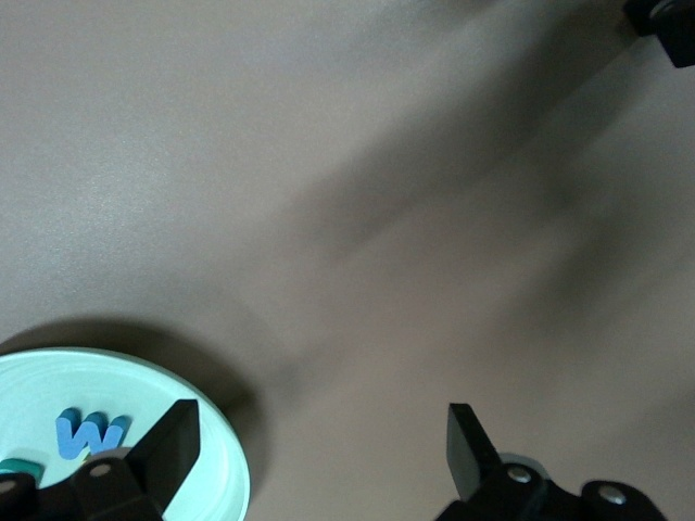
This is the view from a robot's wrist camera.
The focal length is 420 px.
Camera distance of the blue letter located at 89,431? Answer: around 258 mm
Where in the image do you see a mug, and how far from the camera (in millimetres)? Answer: not in frame
